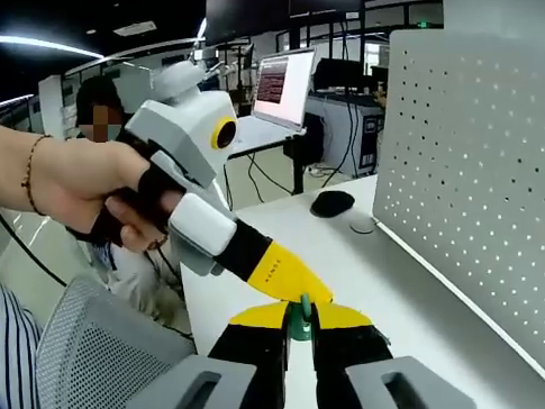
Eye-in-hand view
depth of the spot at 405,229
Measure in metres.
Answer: Somewhere near 0.377 m.
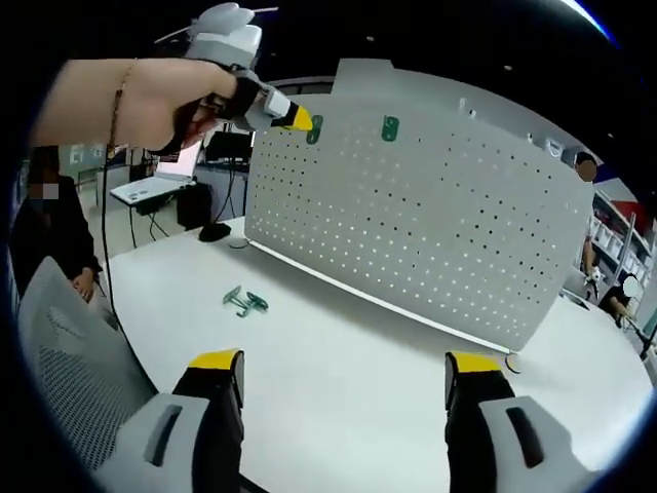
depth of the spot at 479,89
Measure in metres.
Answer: Somewhere near 1.775 m.
